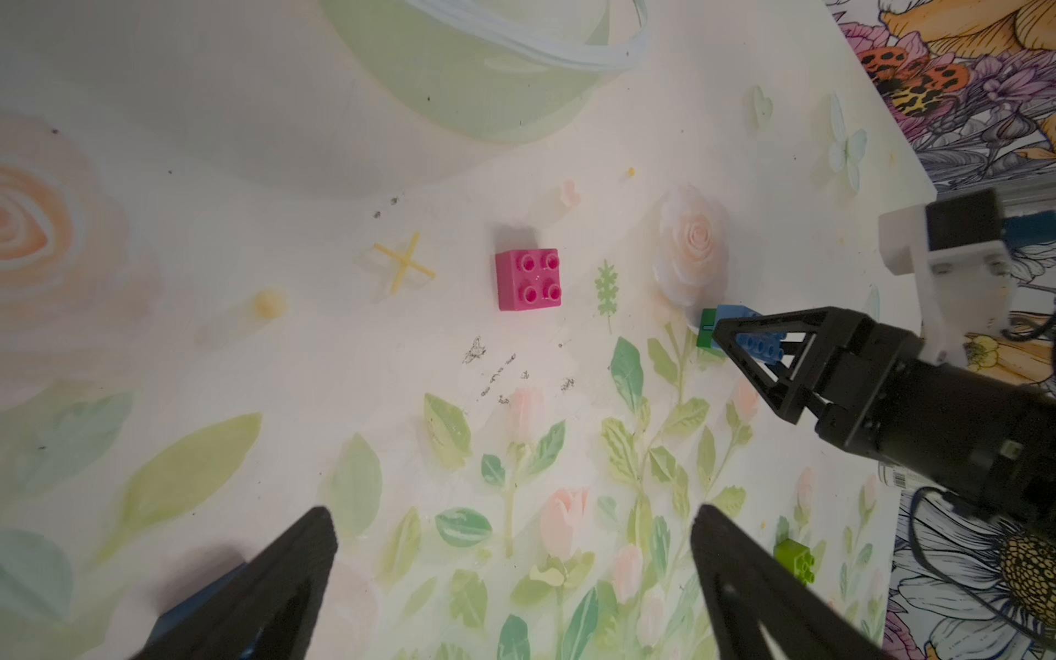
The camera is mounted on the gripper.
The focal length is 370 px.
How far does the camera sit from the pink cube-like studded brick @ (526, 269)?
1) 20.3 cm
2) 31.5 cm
1

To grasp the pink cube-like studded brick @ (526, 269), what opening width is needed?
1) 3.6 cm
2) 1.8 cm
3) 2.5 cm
1

